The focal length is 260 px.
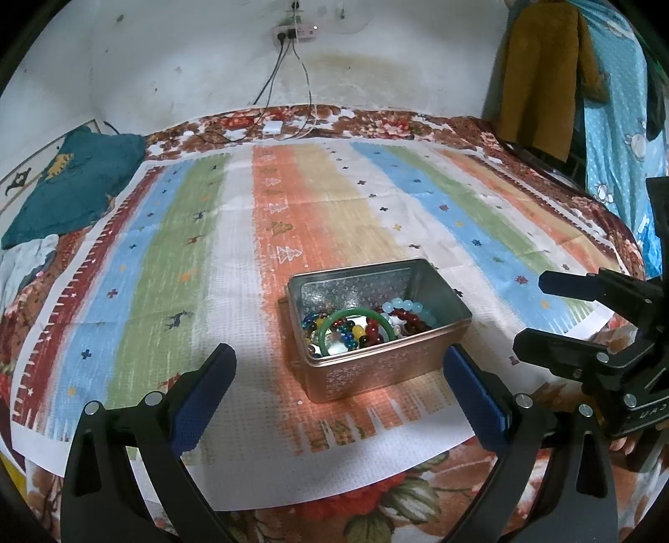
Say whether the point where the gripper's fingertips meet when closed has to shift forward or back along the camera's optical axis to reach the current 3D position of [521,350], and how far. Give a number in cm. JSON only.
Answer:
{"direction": "back", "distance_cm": 3.3}

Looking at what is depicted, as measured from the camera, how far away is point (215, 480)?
0.131 m

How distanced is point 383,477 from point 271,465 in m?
0.083

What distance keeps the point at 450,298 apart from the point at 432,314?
3.3 centimetres

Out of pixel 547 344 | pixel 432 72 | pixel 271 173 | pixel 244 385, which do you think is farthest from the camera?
pixel 432 72

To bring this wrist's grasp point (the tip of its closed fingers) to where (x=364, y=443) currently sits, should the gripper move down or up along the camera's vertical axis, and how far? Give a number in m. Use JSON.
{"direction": "down", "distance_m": 0.096}

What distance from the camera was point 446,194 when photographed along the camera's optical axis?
0.539 m

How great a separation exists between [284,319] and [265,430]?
0.121 meters

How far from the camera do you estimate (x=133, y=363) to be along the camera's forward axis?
0.634 feet

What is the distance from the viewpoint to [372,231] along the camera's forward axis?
1.316 ft

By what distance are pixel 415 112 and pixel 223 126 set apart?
0.906 m

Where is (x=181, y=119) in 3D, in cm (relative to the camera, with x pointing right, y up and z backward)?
(-69.4, 69.2, -81.7)

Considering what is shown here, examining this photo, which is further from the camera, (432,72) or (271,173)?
(432,72)

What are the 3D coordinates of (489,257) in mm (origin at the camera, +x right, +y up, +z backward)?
(249, 30, -372)

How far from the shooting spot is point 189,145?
72.6 centimetres

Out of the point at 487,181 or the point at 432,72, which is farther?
the point at 432,72

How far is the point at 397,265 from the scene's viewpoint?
24.8 centimetres

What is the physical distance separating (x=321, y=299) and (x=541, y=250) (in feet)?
1.558

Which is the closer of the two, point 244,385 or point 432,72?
point 244,385

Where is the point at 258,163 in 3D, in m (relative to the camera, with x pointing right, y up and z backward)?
(-0.210, 0.291, -0.599)

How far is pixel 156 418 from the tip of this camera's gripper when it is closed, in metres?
0.095

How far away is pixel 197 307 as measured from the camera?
0.260 metres

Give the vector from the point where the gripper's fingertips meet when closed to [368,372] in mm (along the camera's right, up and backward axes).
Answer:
(22, -37, -52)

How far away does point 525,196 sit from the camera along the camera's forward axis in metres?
0.649

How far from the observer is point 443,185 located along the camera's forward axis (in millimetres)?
580

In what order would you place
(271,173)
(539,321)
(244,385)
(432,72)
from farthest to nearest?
(432,72), (271,173), (539,321), (244,385)

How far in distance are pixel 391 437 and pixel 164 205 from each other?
0.562 metres
